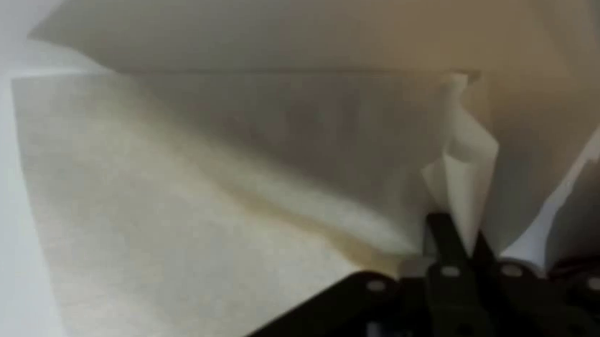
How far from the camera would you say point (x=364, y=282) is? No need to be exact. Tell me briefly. Approximately 0.12 m.
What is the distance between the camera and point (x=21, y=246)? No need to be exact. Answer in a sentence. It's about 0.15 m away.
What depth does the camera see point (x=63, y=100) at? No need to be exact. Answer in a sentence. It's roughly 0.14 m from the lens.
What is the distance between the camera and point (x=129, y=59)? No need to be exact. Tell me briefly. 0.14 m or so.
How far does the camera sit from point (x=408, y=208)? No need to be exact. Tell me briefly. 0.16 m.
